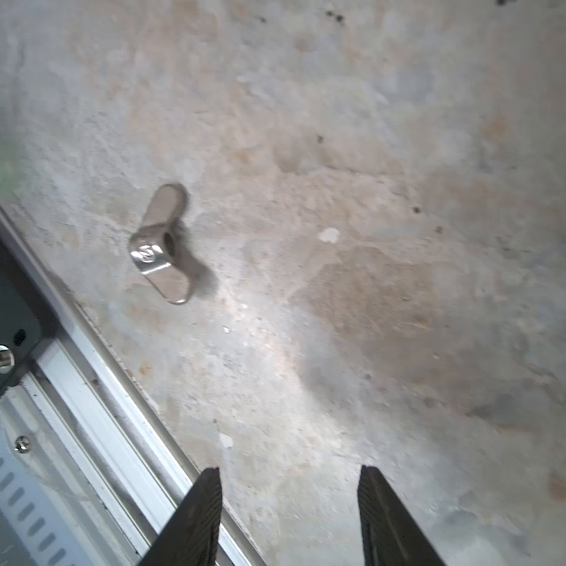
Input: Figure out whether the brass wing nut lies left or right of the hand.
Output: Left.
Input: How far forward is the brass wing nut, measured from the fingertips along where the gripper points? (Unit: centimetres) No need to be exact.
Output: 8 centimeters.
Input: From the camera's perspective on the wrist, up or down to point at the brass wing nut?
Output: Up.
